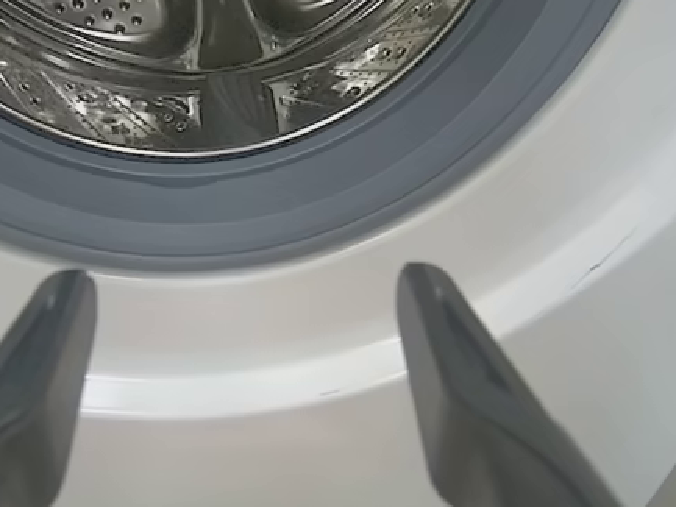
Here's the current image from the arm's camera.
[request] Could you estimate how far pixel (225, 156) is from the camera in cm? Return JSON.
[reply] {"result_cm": 37.8}
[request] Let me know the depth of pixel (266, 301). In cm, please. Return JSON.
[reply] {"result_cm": 38.0}
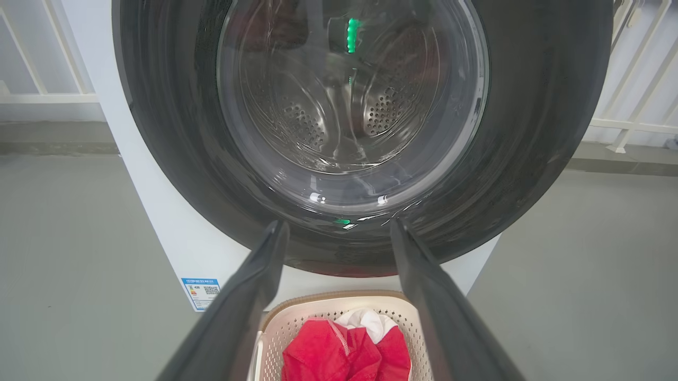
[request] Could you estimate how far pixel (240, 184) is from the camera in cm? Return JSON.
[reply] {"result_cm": 36.5}
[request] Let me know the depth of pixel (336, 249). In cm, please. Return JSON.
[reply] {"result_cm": 40.7}
